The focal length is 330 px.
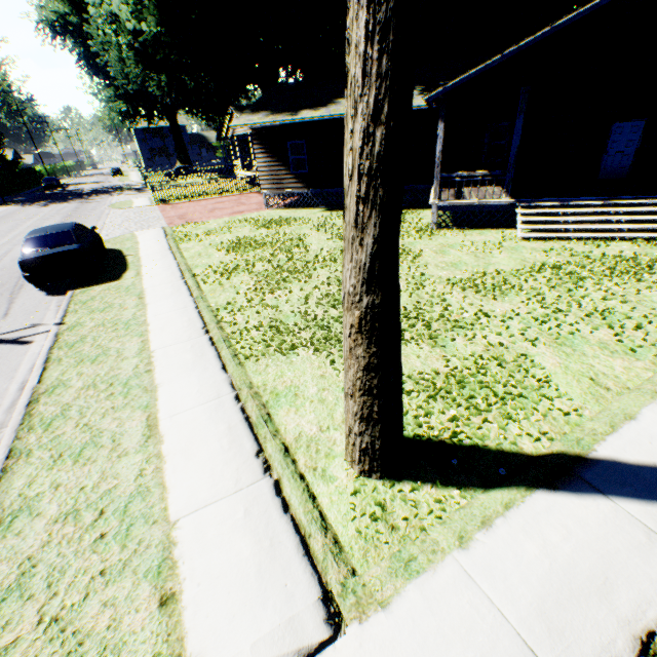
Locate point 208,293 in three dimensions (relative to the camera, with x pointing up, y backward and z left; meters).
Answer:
(1.01, -9.40, 3.42)

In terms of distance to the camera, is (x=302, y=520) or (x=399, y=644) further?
(x=302, y=520)

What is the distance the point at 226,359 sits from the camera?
20.4 ft

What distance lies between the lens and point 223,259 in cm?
1212

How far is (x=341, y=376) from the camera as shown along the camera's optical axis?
5688mm

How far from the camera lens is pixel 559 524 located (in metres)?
3.26

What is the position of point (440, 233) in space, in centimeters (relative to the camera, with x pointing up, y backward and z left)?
(373, -1291, -442)

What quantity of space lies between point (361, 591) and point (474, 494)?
1632mm

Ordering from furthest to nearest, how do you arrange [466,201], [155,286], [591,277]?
[466,201] > [155,286] > [591,277]

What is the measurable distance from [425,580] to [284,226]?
15306 mm

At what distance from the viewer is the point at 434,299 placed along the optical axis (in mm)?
7969

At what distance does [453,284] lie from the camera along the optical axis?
859 cm

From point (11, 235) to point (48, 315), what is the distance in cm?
1602

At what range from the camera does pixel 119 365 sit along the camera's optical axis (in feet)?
20.7

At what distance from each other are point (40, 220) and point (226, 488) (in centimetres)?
2932

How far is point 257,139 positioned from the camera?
18.4m

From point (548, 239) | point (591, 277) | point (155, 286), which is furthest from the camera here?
point (548, 239)

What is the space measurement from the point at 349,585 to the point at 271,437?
1991 mm

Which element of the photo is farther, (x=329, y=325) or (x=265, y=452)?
(x=329, y=325)

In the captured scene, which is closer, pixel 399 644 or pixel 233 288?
pixel 399 644

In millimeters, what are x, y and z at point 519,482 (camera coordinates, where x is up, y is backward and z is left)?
(-1719, -3654, -2130)

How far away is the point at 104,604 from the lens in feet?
9.73

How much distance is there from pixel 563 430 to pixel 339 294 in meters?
5.50
